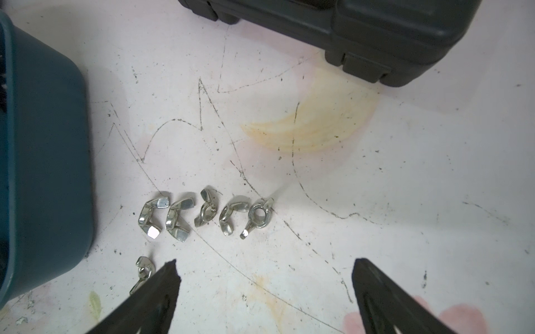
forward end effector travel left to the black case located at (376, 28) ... 69 millimetres.
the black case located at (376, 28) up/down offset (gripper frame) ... Up: 105 millimetres.
